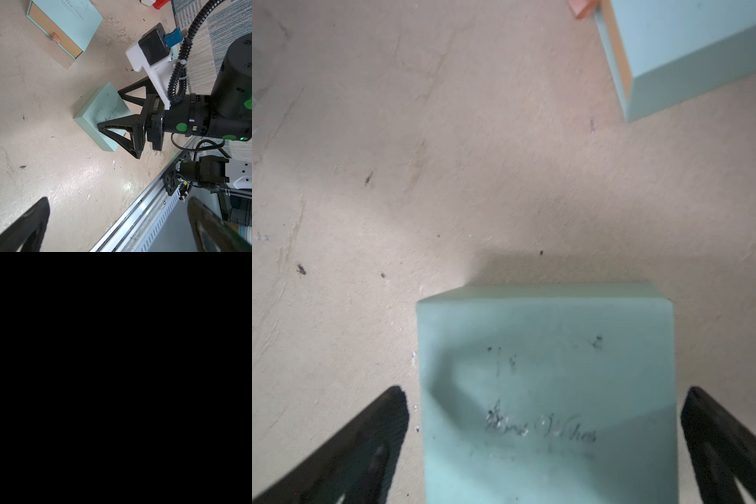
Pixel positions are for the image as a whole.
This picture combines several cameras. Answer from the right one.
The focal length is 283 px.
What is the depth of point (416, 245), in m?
0.148
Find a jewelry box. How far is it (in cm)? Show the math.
Pixel: (547, 349)
Opposite edges: (422, 398), (676, 393)
Size in pixels = √((676 − 422)² + (398 − 393)²) = 254 px
Real size ≈ 8.8 cm
Distance = focal length × real size / size in pixels = 283 × 8.8 / 254 = 9.8 cm
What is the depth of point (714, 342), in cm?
12.0
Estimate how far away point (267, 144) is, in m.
0.167
